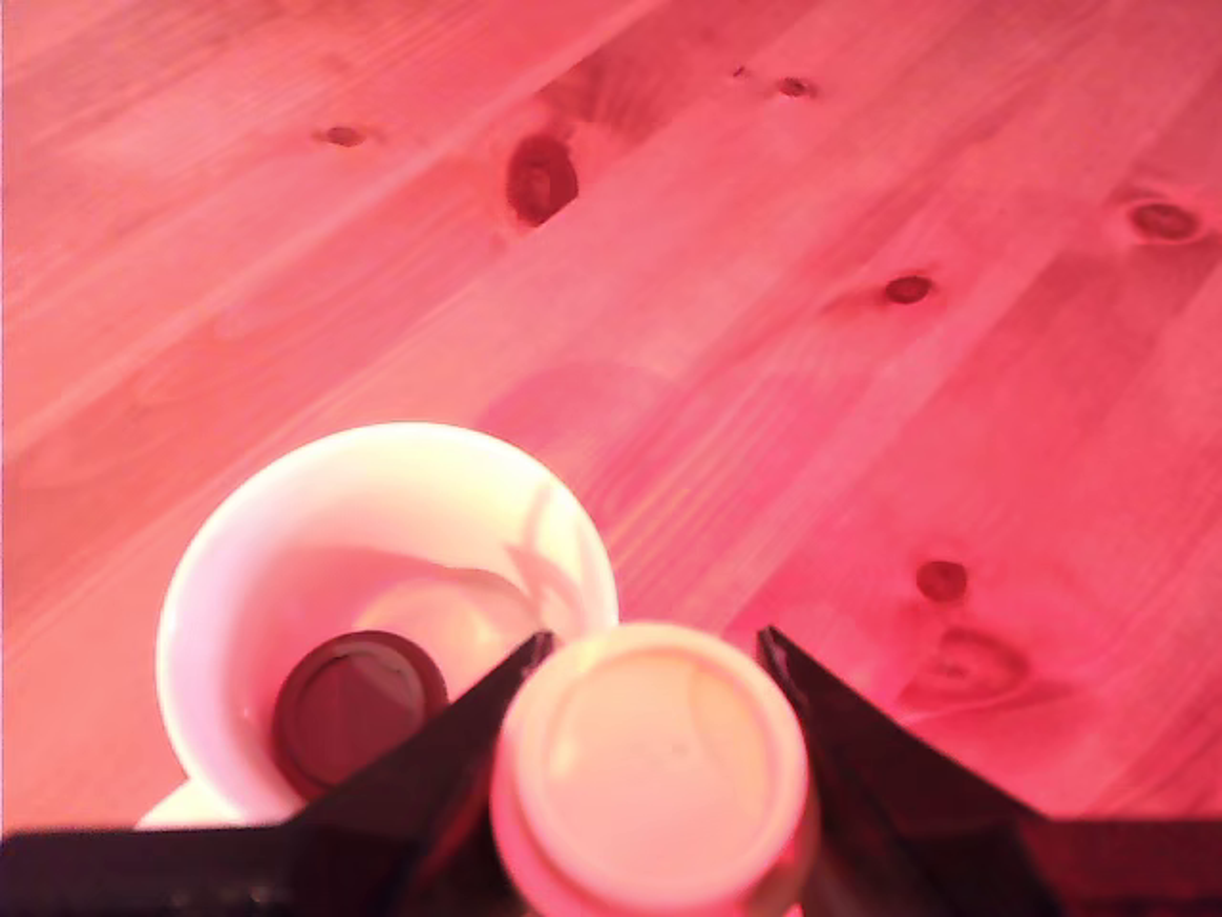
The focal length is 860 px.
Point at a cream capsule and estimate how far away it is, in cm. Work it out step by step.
Pixel: (653, 774)
Endpoints: (495, 769), (810, 769)
Apparent size = 810 - 495 = 315 px
True size ~ 3.1 cm
Distance = focal length * true size / apparent size = 860 * 3.1 / 315 = 8.5 cm
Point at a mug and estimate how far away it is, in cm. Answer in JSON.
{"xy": [231, 574], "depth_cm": 16.6}
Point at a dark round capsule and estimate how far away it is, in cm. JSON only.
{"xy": [356, 705], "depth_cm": 18.1}
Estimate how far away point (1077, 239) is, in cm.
31.1
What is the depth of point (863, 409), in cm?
27.4
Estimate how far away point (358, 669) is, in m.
0.185
